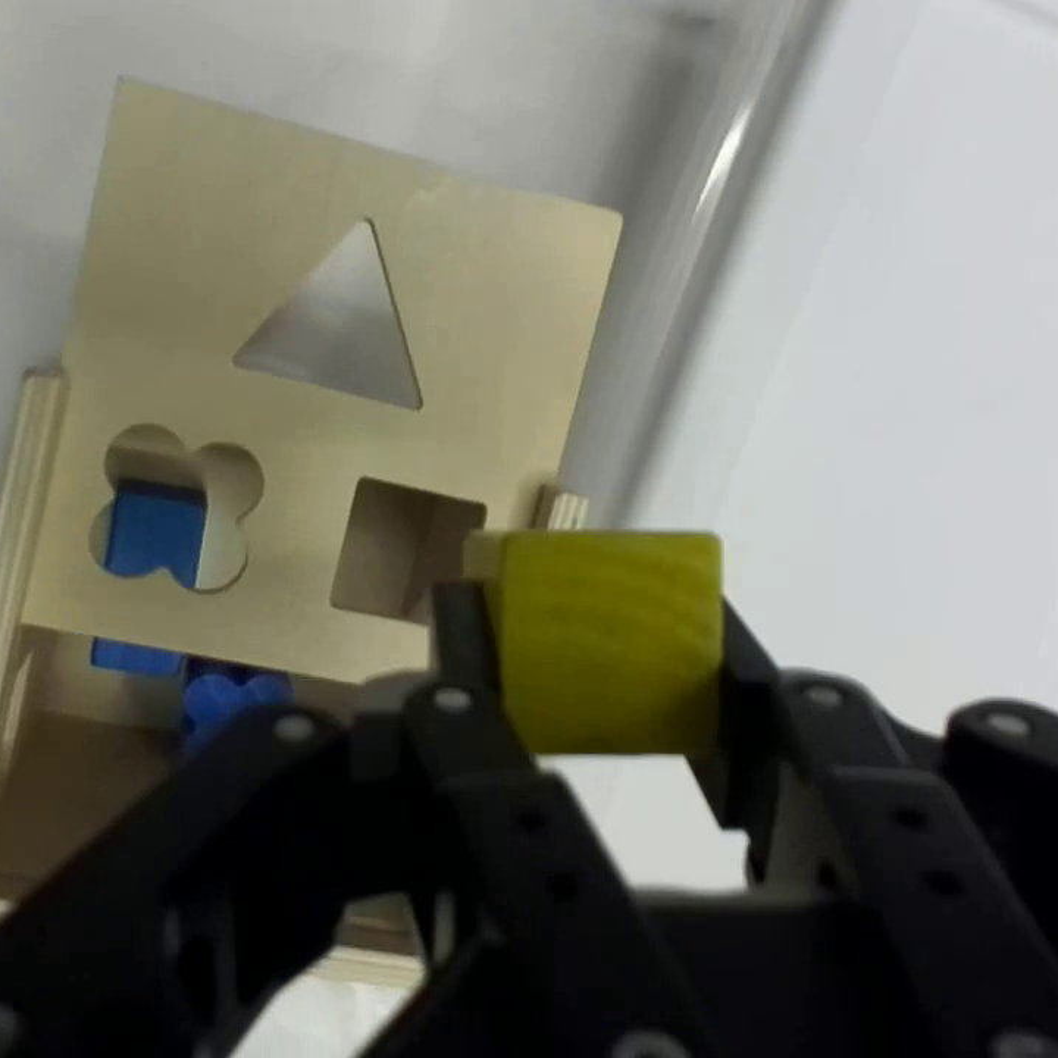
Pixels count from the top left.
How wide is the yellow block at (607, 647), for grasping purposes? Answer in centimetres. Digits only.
2.9
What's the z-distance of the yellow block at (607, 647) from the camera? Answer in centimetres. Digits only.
14.6
